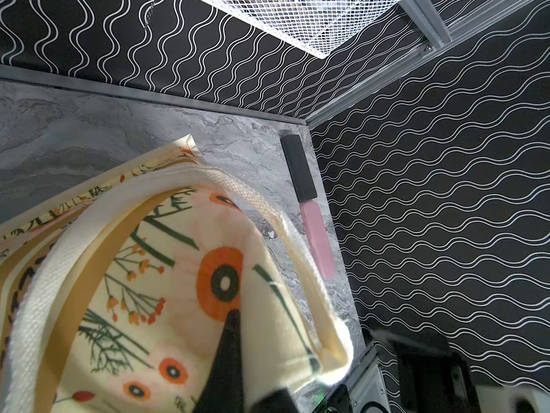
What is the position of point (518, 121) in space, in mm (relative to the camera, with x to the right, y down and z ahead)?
(516, -171, 552)

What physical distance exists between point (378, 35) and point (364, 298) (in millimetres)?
717

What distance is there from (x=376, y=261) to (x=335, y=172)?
0.305 meters

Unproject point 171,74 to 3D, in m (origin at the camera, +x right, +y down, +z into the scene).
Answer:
(-0.215, -0.255, 0.447)

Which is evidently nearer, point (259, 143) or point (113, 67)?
point (113, 67)

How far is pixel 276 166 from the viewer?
0.674 meters

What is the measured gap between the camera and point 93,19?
299 millimetres

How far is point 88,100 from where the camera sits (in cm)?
35.9

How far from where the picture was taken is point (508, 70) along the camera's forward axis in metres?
0.553

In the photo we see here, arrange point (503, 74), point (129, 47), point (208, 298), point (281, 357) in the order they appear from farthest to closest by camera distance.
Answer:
point (503, 74) → point (129, 47) → point (208, 298) → point (281, 357)

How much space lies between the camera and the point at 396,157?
0.718 meters

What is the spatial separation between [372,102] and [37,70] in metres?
0.807

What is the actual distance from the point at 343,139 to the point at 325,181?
0.495 ft

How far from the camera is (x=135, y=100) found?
433 millimetres

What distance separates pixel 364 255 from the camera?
81.3 centimetres

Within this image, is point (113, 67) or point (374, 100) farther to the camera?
point (374, 100)

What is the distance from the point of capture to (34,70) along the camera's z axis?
32.0cm

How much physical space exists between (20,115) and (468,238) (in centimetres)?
92.7

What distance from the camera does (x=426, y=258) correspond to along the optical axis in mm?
694

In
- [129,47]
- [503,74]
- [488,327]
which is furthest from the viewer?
[488,327]

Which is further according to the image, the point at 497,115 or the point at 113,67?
the point at 497,115

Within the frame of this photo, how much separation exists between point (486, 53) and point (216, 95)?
2.061 ft

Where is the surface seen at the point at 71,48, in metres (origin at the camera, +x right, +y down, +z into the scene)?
(-0.324, -0.235, 0.323)
